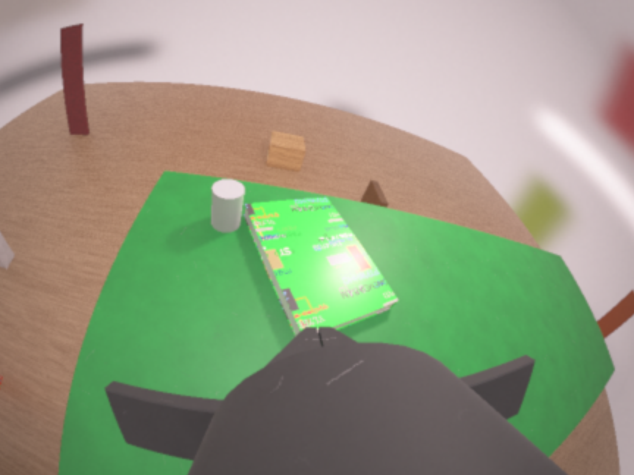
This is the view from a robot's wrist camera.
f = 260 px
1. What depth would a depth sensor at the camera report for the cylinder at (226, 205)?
32.6 centimetres
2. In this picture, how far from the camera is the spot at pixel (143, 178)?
171.6 centimetres
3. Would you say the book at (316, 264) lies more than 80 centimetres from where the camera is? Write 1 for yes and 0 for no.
0
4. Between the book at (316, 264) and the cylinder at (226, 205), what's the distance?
14.1 centimetres
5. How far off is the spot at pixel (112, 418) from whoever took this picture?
14.9 centimetres
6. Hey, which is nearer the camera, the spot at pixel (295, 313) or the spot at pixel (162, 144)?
the spot at pixel (295, 313)
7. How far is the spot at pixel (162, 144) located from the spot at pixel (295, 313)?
255.4 centimetres
